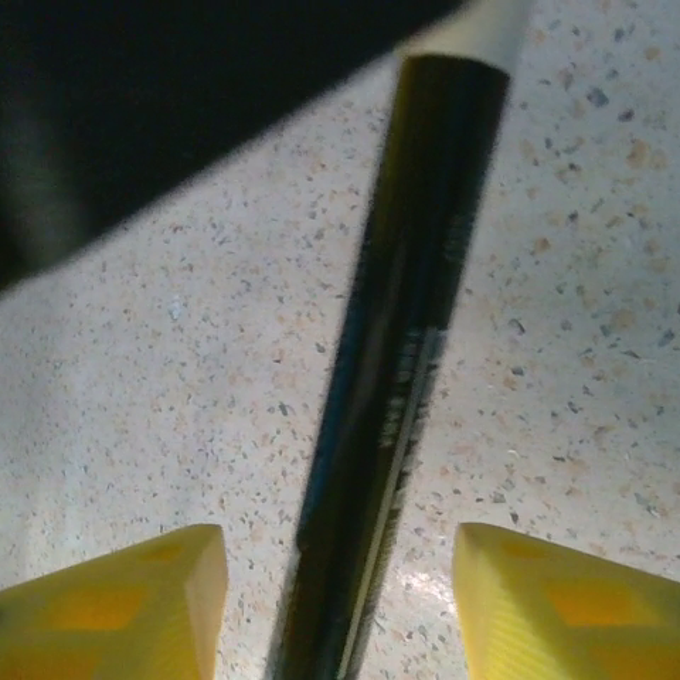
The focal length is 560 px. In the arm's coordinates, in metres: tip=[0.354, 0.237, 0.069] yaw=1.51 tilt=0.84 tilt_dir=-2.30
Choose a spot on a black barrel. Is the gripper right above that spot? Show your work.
Black barrel: pixel (400, 326)
Where the gripper would land: (493, 487)
Error right in the picture ≈ 0.021 m, after correcting for the viewing angle (in raw pixels, the point is left of the landing spot)
Error up in the picture ≈ 0.036 m
Picture right, in the arm's axes = (cos(yaw), sin(yaw)) = (cos(1.51), sin(1.51)) = (0.061, 0.998)
Picture up, in the arm's axes = (-sin(yaw), cos(yaw)) = (-0.998, 0.061)
Move = error right × picture right + error up × picture up = 0.021 × (0.061, 0.998) + 0.036 × (-0.998, 0.061) = (-0.035, 0.023) m
Target = tip + move = (0.354, 0.237) + (-0.035, 0.023) = (0.319, 0.260) m
Distance to move = √((-0.035)² + 0.023²) = 0.042 m
Lined up (within 0.02 m)? 0.042 ≥ 0.02, so no
